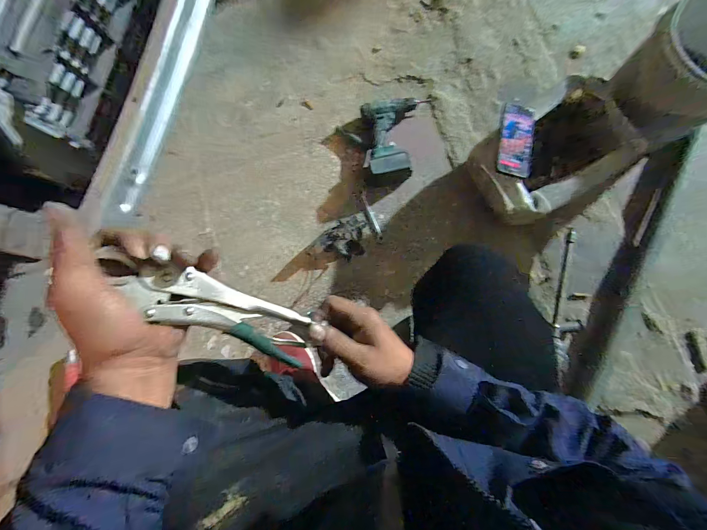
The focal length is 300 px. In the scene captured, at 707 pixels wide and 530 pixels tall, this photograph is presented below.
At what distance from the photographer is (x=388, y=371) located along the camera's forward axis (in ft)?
1.091

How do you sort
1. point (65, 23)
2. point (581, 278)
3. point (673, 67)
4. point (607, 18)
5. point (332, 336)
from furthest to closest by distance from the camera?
point (607, 18)
point (581, 278)
point (673, 67)
point (65, 23)
point (332, 336)

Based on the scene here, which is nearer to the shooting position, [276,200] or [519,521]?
[519,521]

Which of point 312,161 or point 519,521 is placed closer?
point 519,521

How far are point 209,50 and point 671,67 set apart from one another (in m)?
1.171

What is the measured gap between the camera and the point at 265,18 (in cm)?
94.9

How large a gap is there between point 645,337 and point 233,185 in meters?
1.151

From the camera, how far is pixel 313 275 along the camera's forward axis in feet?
2.668

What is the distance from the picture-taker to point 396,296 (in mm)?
804

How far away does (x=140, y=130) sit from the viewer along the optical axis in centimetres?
43.8

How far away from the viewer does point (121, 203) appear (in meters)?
0.445

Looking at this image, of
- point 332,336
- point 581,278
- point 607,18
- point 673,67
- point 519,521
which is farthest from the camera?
point 607,18

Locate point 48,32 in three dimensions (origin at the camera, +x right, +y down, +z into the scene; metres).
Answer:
(-0.425, -0.324, 0.417)

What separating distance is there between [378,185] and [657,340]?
2.607 feet

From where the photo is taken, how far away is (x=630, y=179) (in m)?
0.798

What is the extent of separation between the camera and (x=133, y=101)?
42.9cm

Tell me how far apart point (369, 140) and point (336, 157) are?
10.4 cm

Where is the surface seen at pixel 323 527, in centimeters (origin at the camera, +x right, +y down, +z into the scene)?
(-3.2, 27.9, 31.9)

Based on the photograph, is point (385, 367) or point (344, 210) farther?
point (344, 210)

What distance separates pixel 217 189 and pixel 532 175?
35.76 inches

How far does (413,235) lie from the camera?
2.688 feet

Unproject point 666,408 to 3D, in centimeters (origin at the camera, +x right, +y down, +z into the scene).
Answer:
(72.1, 33.1, 69.1)

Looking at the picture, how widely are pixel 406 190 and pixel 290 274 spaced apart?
39.1 centimetres
